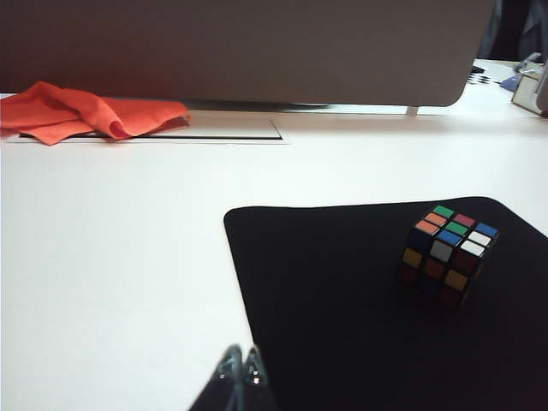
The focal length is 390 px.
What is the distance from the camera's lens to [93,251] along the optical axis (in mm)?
349

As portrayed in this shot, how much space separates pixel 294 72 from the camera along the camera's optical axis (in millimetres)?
696

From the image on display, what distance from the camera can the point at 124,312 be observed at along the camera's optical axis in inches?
11.59

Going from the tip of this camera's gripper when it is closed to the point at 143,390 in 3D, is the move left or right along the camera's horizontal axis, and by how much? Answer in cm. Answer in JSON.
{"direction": "left", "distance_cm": 7.7}

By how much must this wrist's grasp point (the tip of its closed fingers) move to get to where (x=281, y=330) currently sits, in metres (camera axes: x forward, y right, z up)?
(0.197, 0.009, -0.055)

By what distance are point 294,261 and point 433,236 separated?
0.403 ft

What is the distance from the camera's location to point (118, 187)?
0.447 metres

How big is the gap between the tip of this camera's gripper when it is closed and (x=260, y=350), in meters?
0.192

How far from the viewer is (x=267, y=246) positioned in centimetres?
37.9

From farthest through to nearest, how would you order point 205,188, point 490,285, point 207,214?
point 205,188, point 207,214, point 490,285

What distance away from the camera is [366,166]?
0.571 meters

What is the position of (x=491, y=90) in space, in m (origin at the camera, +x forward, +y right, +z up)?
(1.098, 0.589, 0.327)

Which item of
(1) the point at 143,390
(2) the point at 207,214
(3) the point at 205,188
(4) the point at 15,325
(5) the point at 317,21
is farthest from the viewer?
(5) the point at 317,21

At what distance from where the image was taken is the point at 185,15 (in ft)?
1.986

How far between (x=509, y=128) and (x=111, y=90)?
0.765m

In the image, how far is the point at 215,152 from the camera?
0.554 metres

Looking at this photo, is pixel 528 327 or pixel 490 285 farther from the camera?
pixel 490 285

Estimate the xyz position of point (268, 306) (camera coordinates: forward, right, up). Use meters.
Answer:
(0.312, -0.010, -0.080)

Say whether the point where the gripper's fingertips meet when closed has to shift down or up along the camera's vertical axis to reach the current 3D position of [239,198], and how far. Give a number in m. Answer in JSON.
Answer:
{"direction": "up", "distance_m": 0.048}

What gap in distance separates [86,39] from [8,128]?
0.175m

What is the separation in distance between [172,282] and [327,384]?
5.87 inches

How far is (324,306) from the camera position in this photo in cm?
31.7

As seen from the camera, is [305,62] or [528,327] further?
[305,62]

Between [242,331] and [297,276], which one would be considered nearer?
[242,331]

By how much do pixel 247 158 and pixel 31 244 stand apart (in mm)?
284

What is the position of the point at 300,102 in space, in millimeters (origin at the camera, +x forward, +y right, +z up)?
(733, 37, 197)

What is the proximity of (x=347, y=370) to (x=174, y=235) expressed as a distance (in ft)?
0.673
